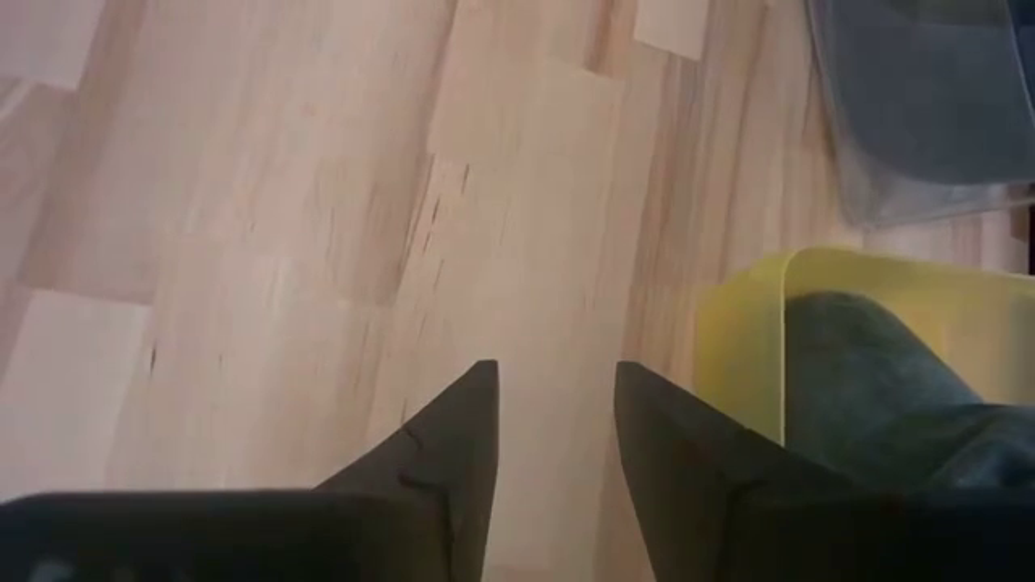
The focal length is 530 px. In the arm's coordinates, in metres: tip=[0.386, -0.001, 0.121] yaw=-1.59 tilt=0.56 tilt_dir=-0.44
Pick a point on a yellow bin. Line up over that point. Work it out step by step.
Yellow bin: at (964, 307)
Going straight down, the gripper lands at: (465, 375)
Offset right in the image ≈ 0.290 m
Offset up in the image ≈ 0.038 m
Image right, in the arm's axes = (cos(yaw), sin(yaw)) = (cos(-1.59), sin(-1.59)) = (-0.019, -1.000)
Image up, in the arm's axes = (-sin(yaw), cos(yaw)) = (1.000, -0.019)
Move = offset right × image right + offset up × image up = 0.290 × (-0.019, -1.000) + 0.038 × (1.000, -0.019) = (0.032, -0.291) m
New position = tip + move = (0.386, -0.001) + (0.032, -0.291) = (0.418, -0.292) m
Length of the move = √(0.032² + (-0.291)²) = 0.293 m
Lined up to begin with (within 0.02 m)? 0.293 ≥ 0.02, so no
